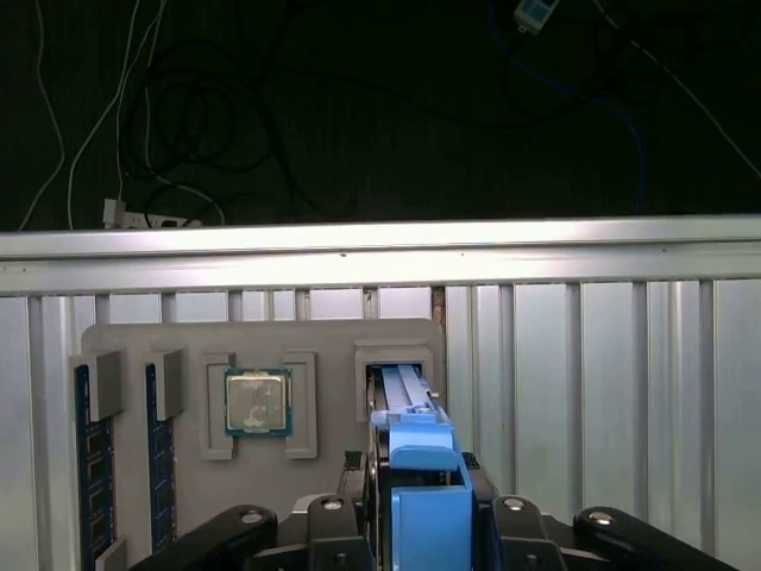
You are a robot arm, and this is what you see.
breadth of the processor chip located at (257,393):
0.035 m.
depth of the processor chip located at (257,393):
0.257 m.
